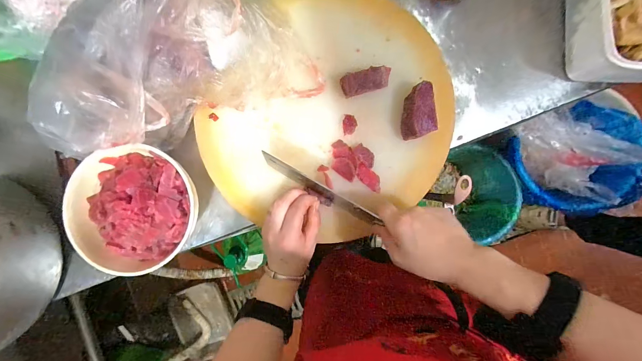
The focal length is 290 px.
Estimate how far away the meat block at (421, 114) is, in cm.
38.0
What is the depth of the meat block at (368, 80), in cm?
37.8
